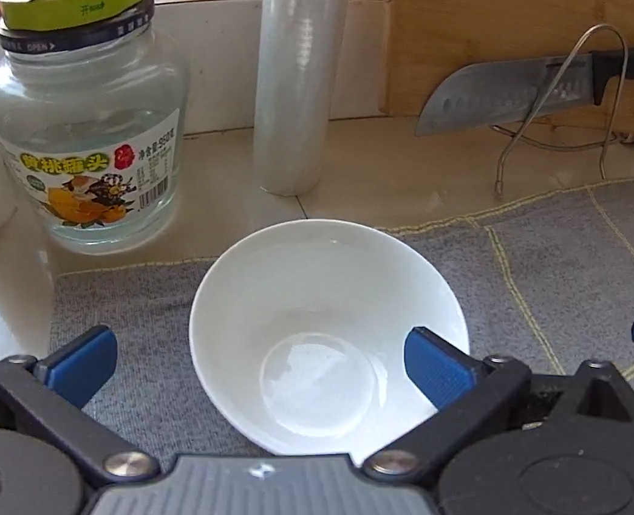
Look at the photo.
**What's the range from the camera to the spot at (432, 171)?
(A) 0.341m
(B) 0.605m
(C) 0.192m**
A

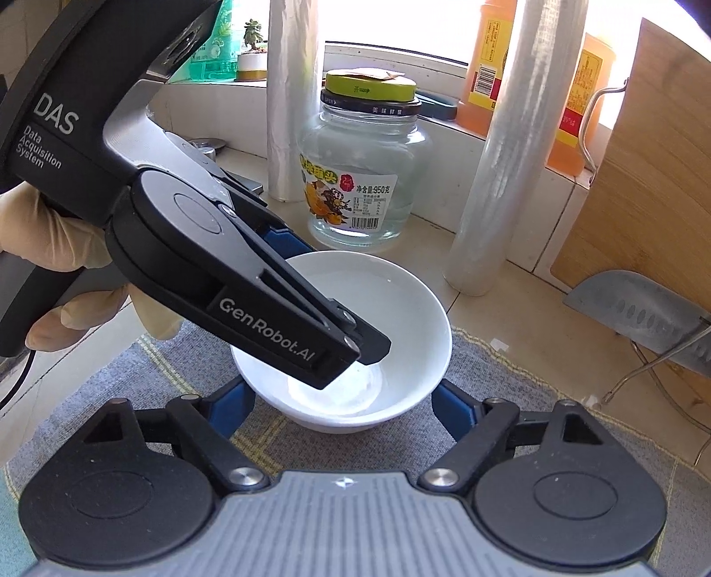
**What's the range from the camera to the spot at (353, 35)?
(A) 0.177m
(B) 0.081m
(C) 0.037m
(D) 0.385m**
D

